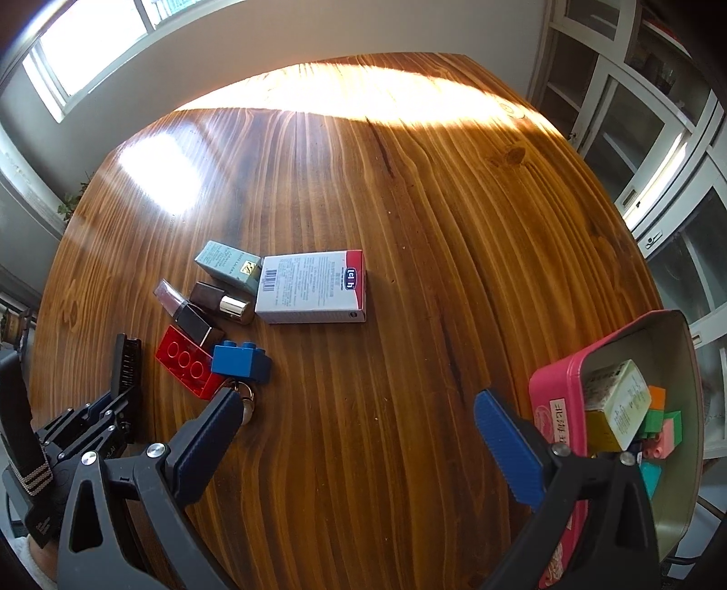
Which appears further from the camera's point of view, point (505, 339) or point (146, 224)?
point (146, 224)

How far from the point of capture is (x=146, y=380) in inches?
7.80

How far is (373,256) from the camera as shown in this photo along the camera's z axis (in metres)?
0.219

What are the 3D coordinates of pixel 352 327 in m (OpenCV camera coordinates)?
(-0.005, 0.012, 0.199)

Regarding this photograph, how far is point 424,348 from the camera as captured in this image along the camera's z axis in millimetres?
189

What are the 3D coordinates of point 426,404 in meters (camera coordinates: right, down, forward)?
(0.045, 0.063, 0.175)

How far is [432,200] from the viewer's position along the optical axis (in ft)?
0.774

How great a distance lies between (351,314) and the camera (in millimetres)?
183

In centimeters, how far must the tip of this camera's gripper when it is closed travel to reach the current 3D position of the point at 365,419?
5.8

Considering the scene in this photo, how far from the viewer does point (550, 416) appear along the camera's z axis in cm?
13.7

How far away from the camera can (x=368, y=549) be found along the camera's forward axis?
14.0 cm

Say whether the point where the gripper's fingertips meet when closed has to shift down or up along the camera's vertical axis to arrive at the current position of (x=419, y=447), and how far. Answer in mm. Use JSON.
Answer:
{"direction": "down", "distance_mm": 53}

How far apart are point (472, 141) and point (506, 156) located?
0.044m

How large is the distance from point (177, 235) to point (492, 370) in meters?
0.331

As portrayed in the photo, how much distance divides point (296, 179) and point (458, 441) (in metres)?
0.277

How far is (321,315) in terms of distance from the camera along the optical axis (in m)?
0.184

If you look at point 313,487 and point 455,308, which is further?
point 455,308

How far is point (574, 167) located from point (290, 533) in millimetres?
491

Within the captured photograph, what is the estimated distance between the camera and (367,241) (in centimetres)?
22.5

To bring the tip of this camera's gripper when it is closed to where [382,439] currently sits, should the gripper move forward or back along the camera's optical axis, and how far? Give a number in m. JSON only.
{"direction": "forward", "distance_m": 0.040}

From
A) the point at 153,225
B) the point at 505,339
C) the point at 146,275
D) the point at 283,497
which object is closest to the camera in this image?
the point at 283,497

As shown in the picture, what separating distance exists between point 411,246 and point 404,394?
116 millimetres

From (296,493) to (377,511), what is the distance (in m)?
0.057

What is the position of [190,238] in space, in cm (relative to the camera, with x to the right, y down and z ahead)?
(-18.0, -7.7, 25.1)

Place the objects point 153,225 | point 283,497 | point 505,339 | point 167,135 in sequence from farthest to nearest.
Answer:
point 167,135
point 153,225
point 505,339
point 283,497

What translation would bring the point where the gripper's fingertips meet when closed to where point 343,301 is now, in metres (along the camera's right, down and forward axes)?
(-0.011, -0.042, 0.049)

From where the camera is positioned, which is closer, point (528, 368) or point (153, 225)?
point (528, 368)
